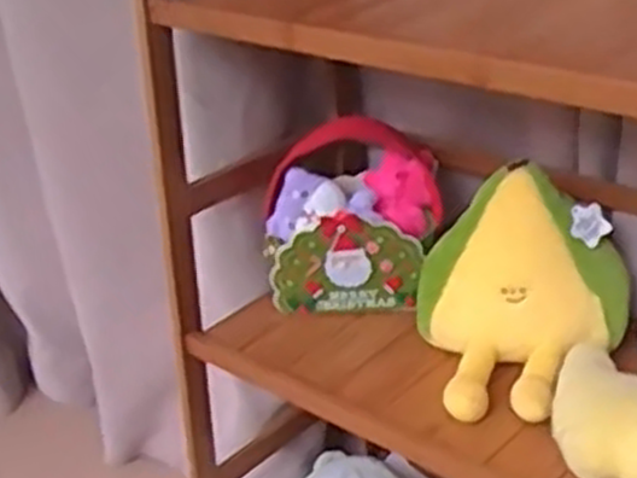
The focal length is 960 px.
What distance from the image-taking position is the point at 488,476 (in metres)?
0.80

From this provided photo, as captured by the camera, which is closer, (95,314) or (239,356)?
(239,356)

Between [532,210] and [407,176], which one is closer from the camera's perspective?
[532,210]

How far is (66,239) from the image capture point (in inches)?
55.94

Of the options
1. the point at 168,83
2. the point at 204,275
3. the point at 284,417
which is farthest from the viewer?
the point at 284,417

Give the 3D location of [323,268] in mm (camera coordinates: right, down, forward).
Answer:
(6, 30, 975)

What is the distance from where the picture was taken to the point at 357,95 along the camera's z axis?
1065 mm

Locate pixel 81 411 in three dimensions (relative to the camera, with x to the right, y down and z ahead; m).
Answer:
(-0.372, 0.274, 1.560)

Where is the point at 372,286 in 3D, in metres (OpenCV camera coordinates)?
(0.056, 0.050, 0.991)

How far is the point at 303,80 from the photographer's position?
40.22 inches

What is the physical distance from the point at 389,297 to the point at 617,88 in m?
0.47

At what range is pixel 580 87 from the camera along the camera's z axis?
1.934 ft

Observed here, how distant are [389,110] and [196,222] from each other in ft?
0.86

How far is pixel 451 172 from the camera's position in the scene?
1.02 meters

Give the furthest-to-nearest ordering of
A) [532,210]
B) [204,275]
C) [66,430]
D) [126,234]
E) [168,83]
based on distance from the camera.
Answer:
1. [66,430]
2. [126,234]
3. [204,275]
4. [168,83]
5. [532,210]

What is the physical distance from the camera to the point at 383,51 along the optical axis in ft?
2.37

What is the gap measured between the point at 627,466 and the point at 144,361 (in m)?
0.88

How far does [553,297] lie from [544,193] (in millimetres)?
93

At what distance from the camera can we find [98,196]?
141.1 cm

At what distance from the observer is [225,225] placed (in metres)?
1.03

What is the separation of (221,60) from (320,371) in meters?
0.32

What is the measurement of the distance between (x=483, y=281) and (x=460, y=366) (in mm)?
81

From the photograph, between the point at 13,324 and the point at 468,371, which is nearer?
the point at 468,371
